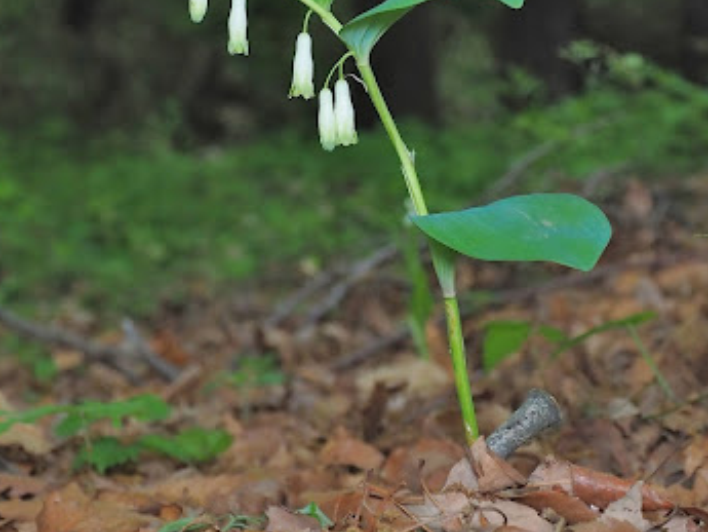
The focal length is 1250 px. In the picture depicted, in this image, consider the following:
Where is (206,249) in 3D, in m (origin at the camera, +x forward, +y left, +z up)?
(6.00, 0.71, 0.08)

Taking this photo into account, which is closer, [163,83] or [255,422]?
[255,422]

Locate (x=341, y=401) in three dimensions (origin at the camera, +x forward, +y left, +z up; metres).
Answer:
(3.01, 0.03, -0.32)

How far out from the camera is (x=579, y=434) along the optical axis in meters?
2.37

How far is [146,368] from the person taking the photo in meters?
3.68

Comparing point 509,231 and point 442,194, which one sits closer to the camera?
point 509,231

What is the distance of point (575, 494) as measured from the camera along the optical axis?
172cm

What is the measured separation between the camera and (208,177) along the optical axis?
301 inches

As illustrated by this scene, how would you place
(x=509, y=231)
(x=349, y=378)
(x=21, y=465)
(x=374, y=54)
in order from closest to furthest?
1. (x=509, y=231)
2. (x=21, y=465)
3. (x=349, y=378)
4. (x=374, y=54)

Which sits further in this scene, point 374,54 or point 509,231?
point 374,54

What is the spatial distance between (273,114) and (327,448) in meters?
8.52

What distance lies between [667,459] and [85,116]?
853 centimetres

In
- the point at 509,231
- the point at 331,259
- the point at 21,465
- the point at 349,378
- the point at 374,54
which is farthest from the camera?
the point at 374,54

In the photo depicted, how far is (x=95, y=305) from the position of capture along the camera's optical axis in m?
5.32

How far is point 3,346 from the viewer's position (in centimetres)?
457

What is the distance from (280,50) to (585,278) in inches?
298

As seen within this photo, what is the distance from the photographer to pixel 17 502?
2218mm

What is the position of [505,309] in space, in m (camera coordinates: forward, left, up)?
(3.70, -0.45, -0.13)

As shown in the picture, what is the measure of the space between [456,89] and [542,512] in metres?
10.6

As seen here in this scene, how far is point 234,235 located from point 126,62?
467 cm

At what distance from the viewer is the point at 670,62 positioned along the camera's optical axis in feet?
36.7

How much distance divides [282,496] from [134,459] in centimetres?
51

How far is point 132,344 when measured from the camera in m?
3.58
